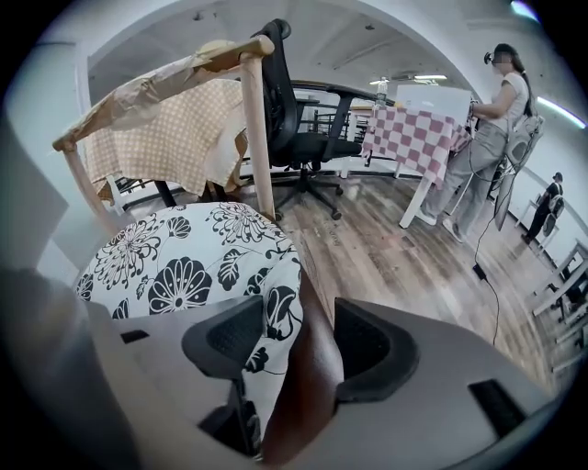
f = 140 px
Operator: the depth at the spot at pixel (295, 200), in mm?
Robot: Close to 1091 mm.
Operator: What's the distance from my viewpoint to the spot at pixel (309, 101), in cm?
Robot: 84 cm, roughly.
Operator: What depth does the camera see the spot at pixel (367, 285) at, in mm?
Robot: Depth: 572 mm.
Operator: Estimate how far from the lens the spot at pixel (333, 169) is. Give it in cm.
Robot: It's 150 cm away.
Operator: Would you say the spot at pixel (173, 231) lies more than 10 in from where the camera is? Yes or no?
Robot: no
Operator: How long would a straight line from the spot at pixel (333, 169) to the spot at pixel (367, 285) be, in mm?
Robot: About 1339 mm, straight-line.
